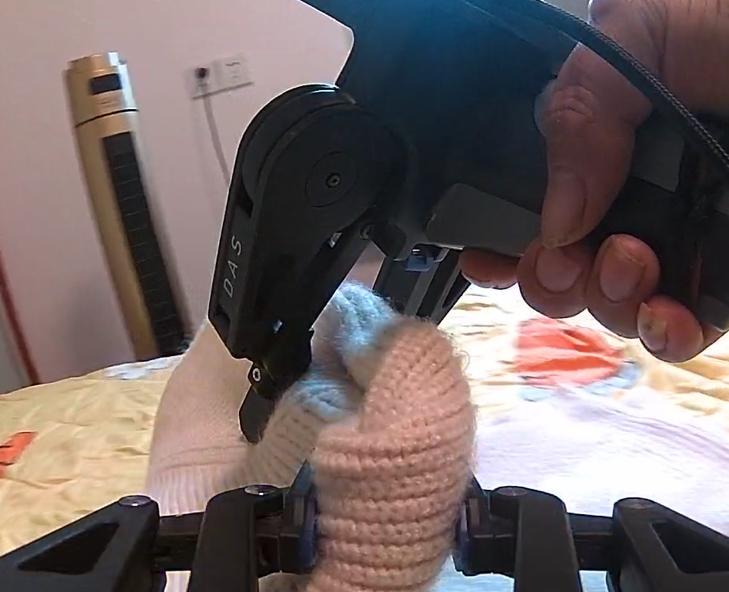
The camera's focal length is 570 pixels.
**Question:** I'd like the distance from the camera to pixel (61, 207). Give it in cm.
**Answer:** 136.2 cm

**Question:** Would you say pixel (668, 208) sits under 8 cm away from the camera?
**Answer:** Nope

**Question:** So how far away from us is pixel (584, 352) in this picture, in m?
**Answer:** 0.449 m

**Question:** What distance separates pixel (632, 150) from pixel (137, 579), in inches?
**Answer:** 5.4 in

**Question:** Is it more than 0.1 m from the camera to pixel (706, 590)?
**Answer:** Nope

